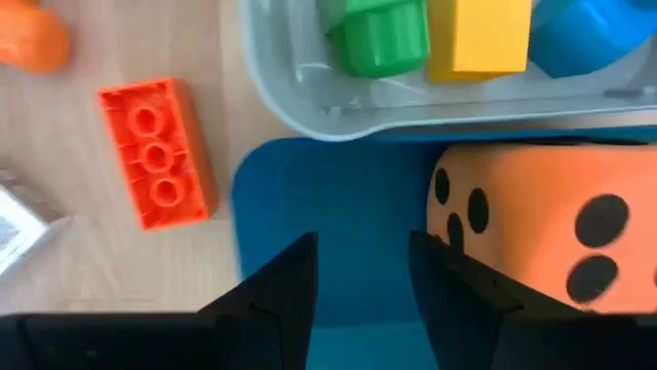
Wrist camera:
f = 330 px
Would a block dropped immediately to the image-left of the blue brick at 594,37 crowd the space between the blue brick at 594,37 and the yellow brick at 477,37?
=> yes
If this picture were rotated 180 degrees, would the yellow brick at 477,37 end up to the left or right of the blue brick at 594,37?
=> right
